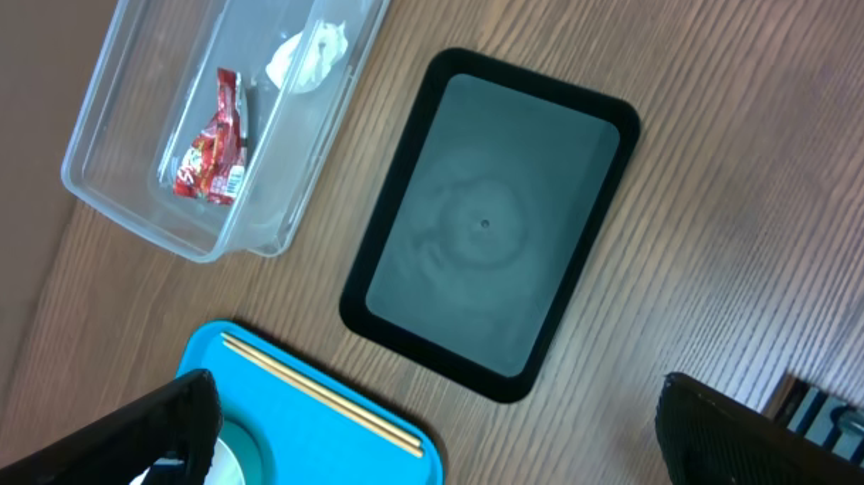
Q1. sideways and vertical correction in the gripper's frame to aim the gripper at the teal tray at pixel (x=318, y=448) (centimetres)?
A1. left 12.2 cm, then down 33.1 cm

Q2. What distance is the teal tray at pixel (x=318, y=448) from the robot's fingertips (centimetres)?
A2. 43.9 cm

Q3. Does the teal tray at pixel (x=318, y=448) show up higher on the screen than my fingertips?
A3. no

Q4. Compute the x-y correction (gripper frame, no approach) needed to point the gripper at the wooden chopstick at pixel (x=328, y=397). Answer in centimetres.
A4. left 11.0 cm, then down 27.6 cm

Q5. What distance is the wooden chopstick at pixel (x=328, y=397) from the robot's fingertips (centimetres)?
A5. 40.7 cm

